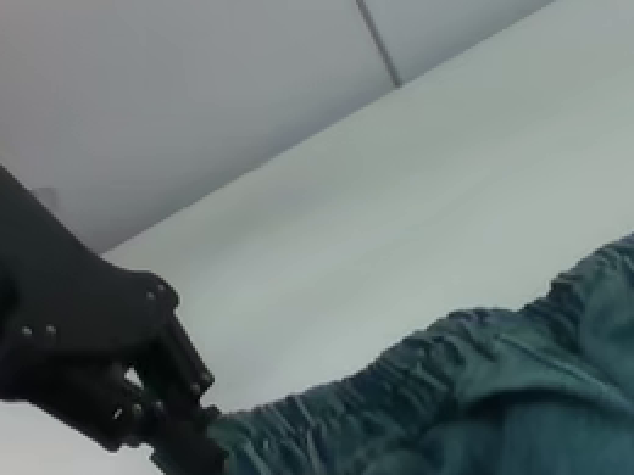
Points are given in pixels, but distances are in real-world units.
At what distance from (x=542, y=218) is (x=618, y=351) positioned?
16.6cm

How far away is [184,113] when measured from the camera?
857 mm

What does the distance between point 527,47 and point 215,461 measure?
428 millimetres

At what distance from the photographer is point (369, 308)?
633 mm

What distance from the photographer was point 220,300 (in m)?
0.72

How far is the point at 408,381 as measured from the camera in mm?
507

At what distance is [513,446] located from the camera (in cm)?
46.4

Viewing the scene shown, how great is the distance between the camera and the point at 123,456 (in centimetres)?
61.4

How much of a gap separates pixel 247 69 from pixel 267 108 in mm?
27

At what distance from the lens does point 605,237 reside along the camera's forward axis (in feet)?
1.93

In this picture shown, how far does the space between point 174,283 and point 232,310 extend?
0.08m

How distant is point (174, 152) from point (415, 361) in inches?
15.00

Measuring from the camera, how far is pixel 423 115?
825 mm

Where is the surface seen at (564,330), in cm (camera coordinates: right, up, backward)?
(8.5, -3.2, -49.9)

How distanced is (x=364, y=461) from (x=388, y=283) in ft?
0.56

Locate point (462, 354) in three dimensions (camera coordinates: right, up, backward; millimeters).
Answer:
(50, -40, -504)

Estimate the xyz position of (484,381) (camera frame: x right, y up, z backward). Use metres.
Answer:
(0.056, -0.048, -0.491)

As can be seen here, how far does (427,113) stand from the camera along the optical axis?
82.1 centimetres
